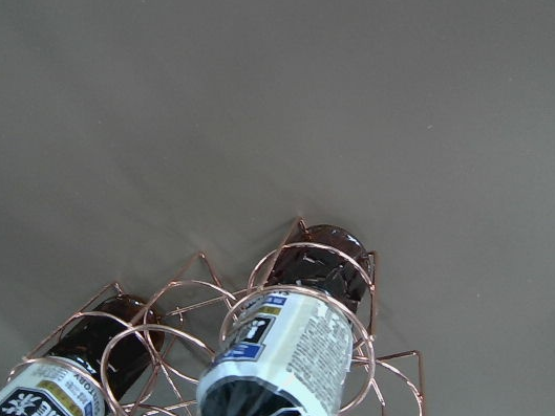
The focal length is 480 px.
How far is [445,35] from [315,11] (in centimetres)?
7.8

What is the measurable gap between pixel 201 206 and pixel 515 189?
0.22 m

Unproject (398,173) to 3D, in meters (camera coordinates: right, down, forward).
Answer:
(0.082, -0.024, 0.330)

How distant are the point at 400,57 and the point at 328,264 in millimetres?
134

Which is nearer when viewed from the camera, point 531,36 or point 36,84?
point 531,36

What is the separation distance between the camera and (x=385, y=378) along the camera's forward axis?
42.6cm

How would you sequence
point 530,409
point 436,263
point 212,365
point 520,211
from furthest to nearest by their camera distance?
point 530,409, point 436,263, point 520,211, point 212,365

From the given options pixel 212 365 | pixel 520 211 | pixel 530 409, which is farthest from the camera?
pixel 530 409

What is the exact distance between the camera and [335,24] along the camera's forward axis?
0.29 meters

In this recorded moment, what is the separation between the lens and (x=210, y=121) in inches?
13.07

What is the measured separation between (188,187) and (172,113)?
5.7cm

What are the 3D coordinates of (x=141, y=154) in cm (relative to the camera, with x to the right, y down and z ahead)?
(-10.0, -3.9, 35.3)

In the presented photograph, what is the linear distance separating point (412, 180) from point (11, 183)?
1.012 feet

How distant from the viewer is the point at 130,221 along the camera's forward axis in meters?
0.38

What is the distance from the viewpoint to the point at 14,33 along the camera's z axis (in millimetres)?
322

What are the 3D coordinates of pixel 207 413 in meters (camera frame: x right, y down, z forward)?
(-0.029, 0.086, 0.205)

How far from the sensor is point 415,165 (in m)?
0.33

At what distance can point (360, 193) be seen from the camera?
34.2cm

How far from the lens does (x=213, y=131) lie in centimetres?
33.6

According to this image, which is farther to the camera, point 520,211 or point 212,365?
point 520,211

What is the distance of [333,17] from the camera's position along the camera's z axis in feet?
0.94

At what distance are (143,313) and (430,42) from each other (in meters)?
0.28

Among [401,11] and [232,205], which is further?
[232,205]
